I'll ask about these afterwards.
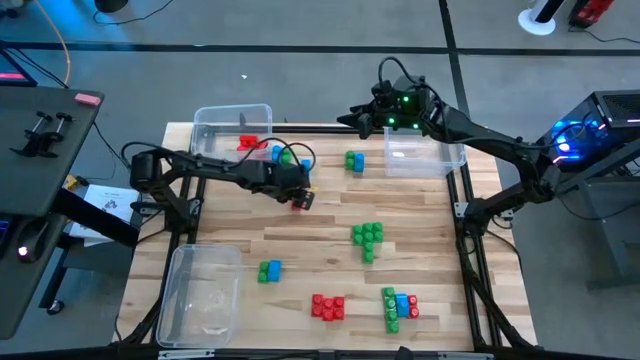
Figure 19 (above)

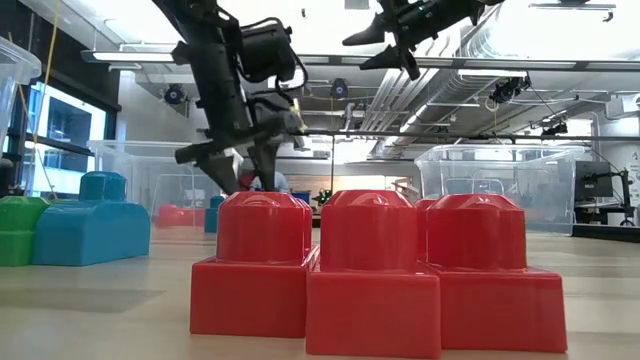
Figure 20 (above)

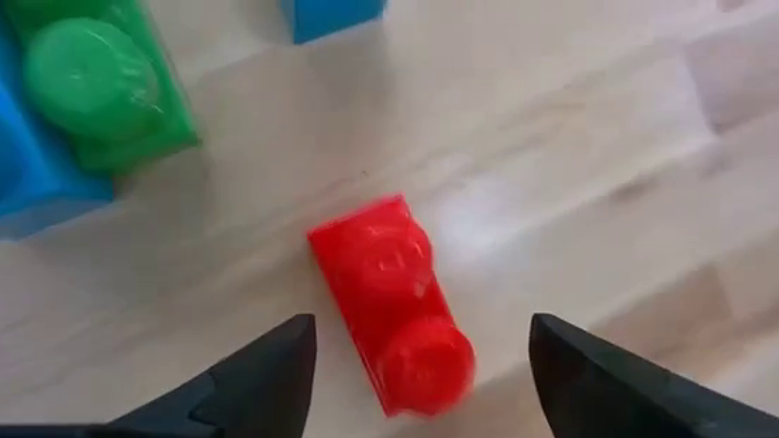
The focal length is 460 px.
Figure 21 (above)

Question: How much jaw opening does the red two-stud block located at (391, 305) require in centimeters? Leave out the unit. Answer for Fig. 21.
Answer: 2.8

